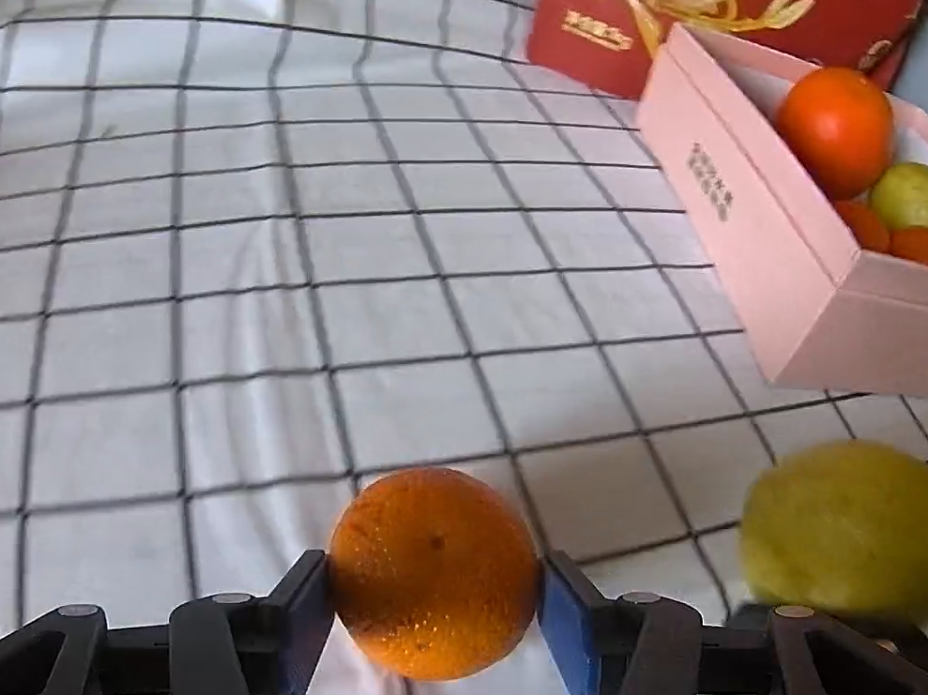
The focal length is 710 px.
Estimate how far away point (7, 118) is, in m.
0.27
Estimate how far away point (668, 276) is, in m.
0.28
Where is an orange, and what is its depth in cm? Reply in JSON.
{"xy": [435, 572], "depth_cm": 12.6}
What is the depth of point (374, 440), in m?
0.20
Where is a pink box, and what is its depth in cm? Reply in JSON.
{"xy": [831, 314], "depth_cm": 21.4}
